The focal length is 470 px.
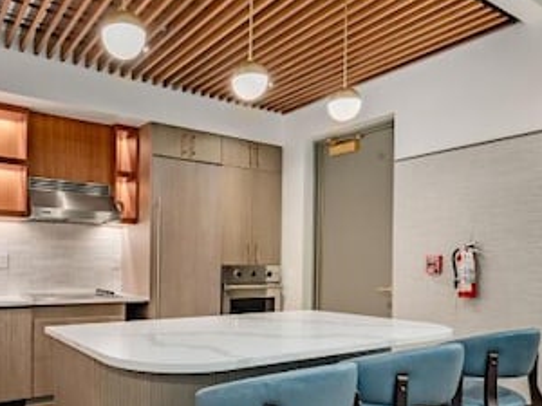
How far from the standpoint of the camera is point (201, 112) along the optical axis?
4971 mm

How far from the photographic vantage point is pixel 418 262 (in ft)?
13.7

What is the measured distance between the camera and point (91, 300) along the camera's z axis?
12.6 feet

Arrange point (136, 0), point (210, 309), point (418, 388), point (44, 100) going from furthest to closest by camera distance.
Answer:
point (210, 309) → point (44, 100) → point (136, 0) → point (418, 388)

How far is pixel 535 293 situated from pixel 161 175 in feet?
10.1

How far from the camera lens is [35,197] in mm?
3853

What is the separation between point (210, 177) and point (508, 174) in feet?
8.23

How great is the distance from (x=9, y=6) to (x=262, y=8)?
1738mm

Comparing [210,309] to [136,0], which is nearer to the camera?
[136,0]

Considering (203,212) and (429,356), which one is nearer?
(429,356)

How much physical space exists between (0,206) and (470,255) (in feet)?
12.7

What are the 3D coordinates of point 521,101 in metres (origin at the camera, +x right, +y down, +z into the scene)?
(1.66, -0.66, 3.79)

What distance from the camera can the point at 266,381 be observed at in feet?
4.20

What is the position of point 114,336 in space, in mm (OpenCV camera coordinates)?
(-707, 603, 1988)

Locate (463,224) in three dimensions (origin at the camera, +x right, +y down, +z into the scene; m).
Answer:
(1.40, 0.20, 3.93)

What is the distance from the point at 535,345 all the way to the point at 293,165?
11.3 ft

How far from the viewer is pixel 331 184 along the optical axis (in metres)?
5.21

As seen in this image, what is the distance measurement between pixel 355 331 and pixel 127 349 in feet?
3.99

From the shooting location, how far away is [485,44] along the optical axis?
160 inches

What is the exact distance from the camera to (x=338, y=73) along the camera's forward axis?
4.62 meters

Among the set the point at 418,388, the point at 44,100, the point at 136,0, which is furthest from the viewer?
the point at 44,100

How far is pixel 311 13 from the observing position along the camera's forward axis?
3542mm

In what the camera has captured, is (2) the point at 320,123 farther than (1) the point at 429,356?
Yes
